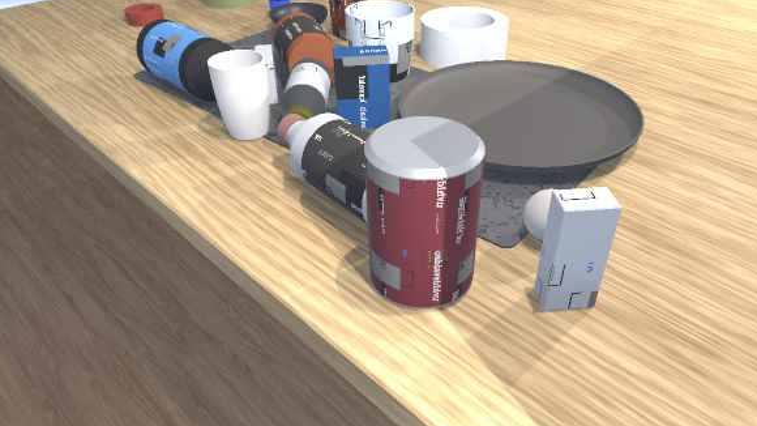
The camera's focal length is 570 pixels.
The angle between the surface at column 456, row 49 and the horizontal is 90 degrees.
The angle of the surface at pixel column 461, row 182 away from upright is 0 degrees.
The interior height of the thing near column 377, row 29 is 7.4 centimeters.
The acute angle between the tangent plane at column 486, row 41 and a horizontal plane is 90 degrees.
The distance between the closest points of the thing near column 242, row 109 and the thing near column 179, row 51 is 1.4 centimeters.
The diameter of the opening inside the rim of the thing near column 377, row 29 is 7.7 centimeters.
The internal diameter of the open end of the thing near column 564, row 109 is 24.3 centimeters.
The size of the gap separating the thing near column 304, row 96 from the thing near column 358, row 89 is 1.0 centimeters.
